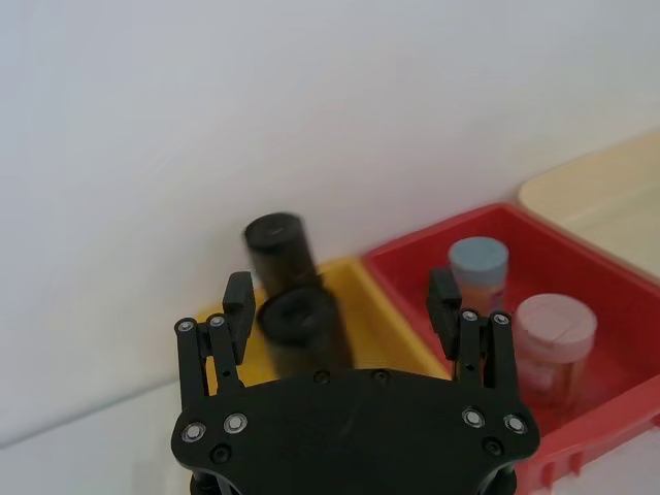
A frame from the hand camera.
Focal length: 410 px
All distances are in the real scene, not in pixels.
dist point 124,464 to point 90,189? -> approx. 24.2 cm
From where the camera is, is point 90,189 the more distant one compared to point 212,275? -> no
Is point 38,183 less than 10 cm out from the lens? -> no
